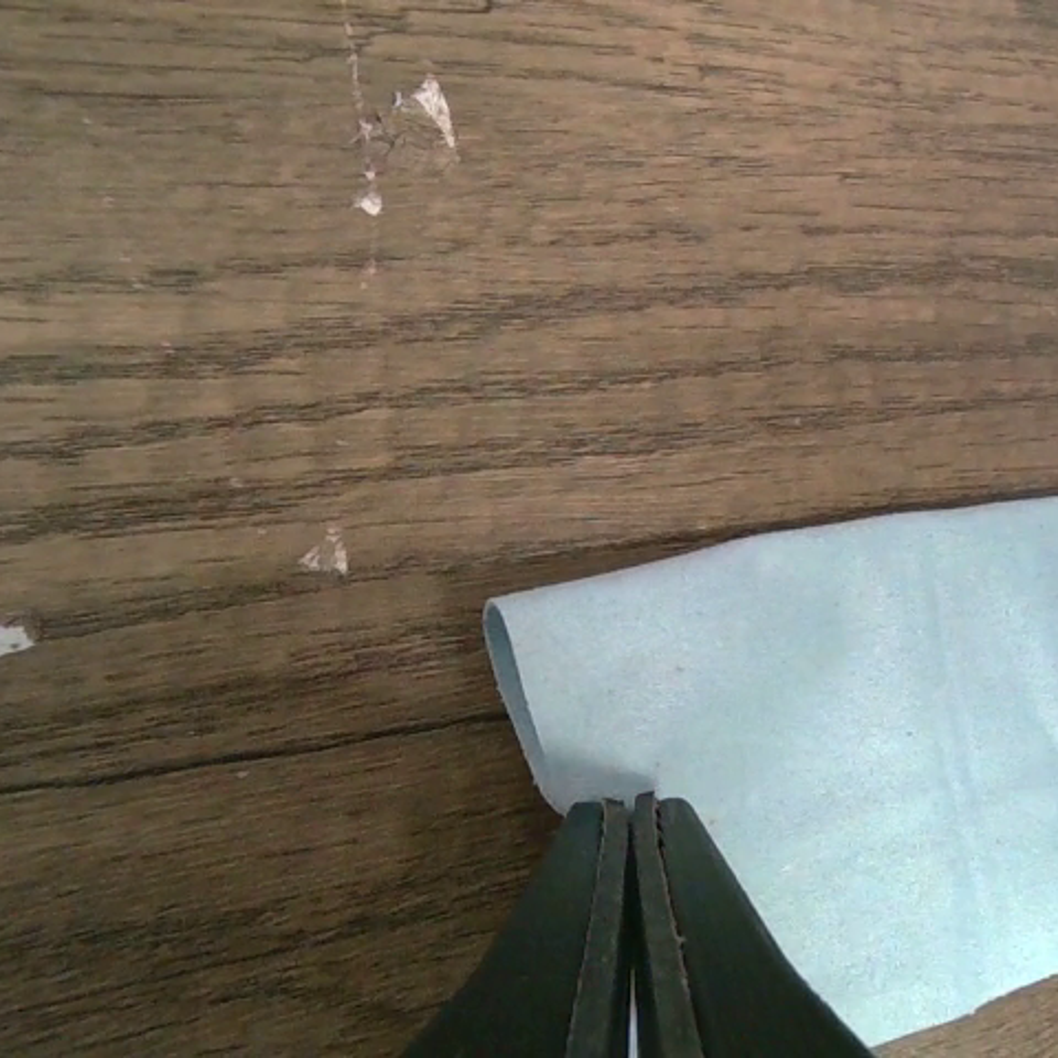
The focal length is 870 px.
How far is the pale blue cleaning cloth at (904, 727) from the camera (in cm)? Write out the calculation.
Physical size ~ 6.9 cm
Edge pixels: (856, 524), (971, 1009)
Apparent size = sqrt((971 - 856)**2 + (1009 - 524)**2) = 498 px
Distance from the camera = focal length * physical size / apparent size = 870 * 6.9 / 498 = 12.1 cm
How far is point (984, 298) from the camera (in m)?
0.14
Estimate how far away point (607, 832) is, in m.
0.08
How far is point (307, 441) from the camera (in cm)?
10.5
